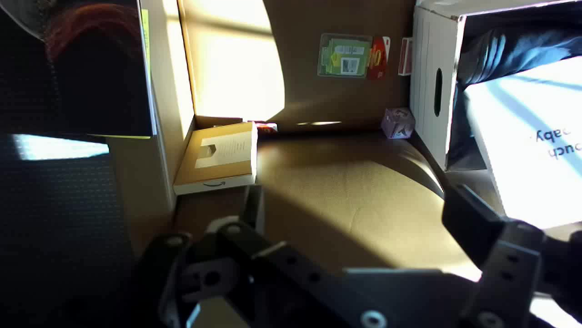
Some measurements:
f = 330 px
Q1. The spot at <301, 95> or the spot at <522, 314>, farther from camera?
A1. I'd go with the spot at <301, 95>.

Q2. Looking at this photo, is the spot at <502, 265> farther from the camera than the spot at <178, 83>?
A2. No.

Q3. What's the range from the camera to the box at <425, 84>?
A3. The box at <425, 84> sits about 0.751 metres away.

Q4. Distance of the spot at <136, 147> from the lens?
A4. Around 0.617 metres.

Q5. The box at <425, 84> is how far from the spot at <136, 147>?
A5. Roughly 0.620 metres in a straight line.

Q6. Work out how far the spot at <17, 135> is from the camera's viewpoint.
A6. 0.681 metres or so.

Q7. what depth is the spot at <77, 189> at
A7. About 0.745 metres.

